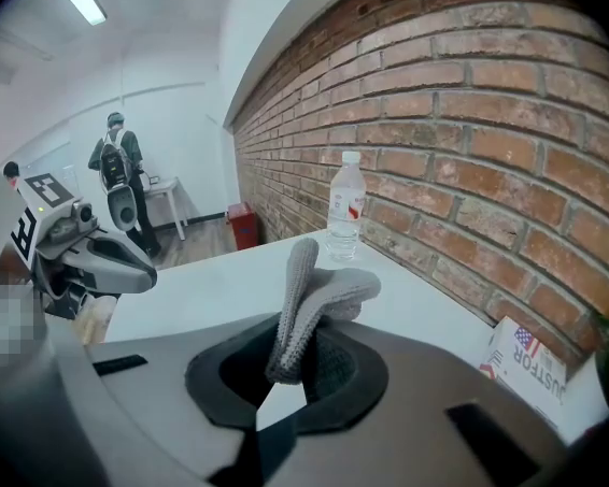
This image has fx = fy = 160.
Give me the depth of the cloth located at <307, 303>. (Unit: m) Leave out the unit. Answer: 0.09
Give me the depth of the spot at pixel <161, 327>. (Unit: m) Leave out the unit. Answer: 0.19
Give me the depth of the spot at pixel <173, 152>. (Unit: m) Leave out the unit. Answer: 1.71
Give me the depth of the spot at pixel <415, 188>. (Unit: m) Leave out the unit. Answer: 0.28
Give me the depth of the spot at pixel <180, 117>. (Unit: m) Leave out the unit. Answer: 1.52
